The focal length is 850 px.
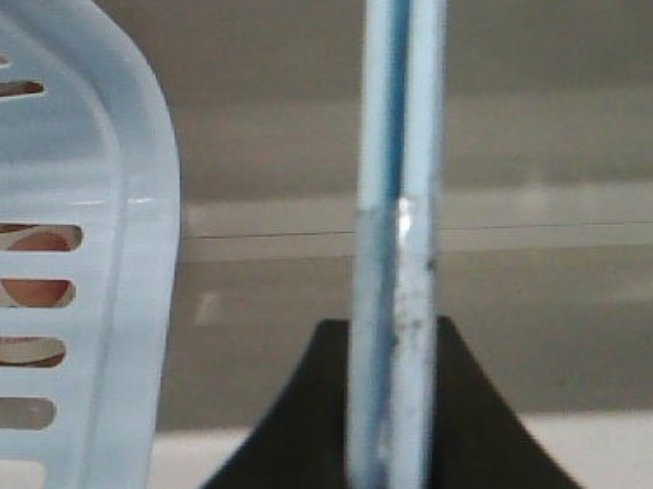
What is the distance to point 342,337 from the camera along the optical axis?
0.102 m

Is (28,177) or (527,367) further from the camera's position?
(527,367)

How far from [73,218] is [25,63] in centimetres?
4.9

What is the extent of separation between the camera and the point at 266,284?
2.054 ft

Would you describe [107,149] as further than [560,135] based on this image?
No

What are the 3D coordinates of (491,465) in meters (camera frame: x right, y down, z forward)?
(0.015, 0.020, 0.079)

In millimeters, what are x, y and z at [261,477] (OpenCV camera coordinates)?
(-5, 20, 77)

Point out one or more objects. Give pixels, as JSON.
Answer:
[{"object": "basket", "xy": [12, 304]}]

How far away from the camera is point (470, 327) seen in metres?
0.557

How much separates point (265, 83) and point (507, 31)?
15.7cm

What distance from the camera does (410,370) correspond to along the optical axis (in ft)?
0.306

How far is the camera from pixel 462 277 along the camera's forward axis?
61.1 centimetres

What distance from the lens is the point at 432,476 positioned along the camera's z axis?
7.8cm

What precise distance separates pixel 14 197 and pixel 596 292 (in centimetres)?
42.4

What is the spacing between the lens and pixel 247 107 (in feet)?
1.821

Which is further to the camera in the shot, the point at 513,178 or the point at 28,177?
the point at 513,178

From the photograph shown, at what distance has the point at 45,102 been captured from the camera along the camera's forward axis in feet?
0.823
